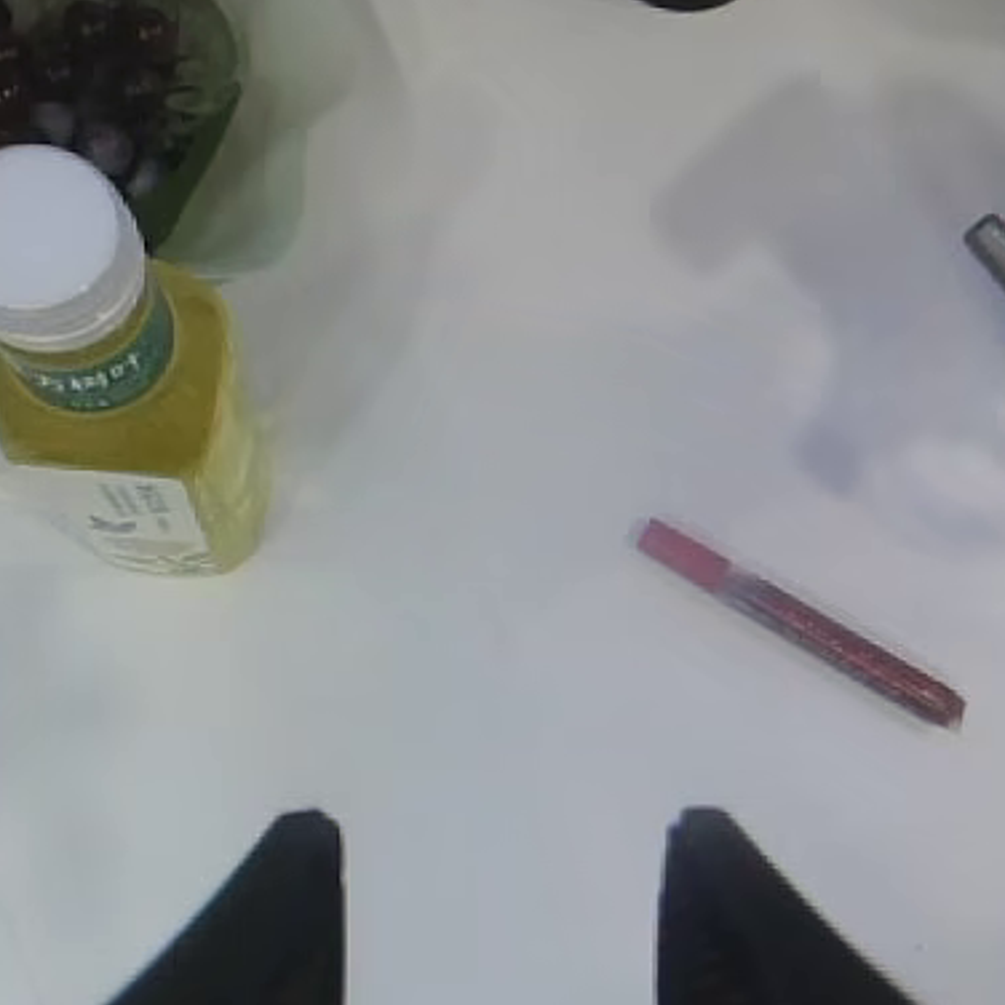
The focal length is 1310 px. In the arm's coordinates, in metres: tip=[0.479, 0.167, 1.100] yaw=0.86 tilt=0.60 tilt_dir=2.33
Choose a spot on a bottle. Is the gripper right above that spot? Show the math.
Bottle: pixel (113, 383)
Where the gripper would land: (421, 867)
Error right in the image ≈ -0.079 m
Error up in the image ≈ 0.114 m
Image right, in the arm's axes = (cos(yaw), sin(yaw)) = (cos(0.86), sin(0.86)) = (0.652, 0.758)
Image up, in the arm's axes = (-sin(yaw), cos(yaw)) = (-0.758, 0.652)
Move = error right · image right + error up · image up = -0.079 · (0.652, 0.758) + 0.114 · (-0.758, 0.652) = (-0.138, 0.014) m
Target = tip + move = (0.479, 0.167) + (-0.138, 0.014) = (0.341, 0.181) m
Distance to move = √((-0.138)² + 0.014²) = 0.139 m
Lined up (within 0.02 m)? 0.139 ≥ 0.02, so no
